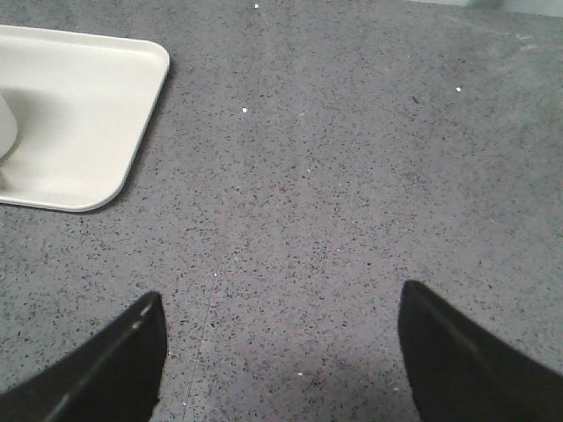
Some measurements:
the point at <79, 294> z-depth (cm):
32.4
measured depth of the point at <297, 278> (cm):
33.8
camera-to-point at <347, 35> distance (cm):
51.7
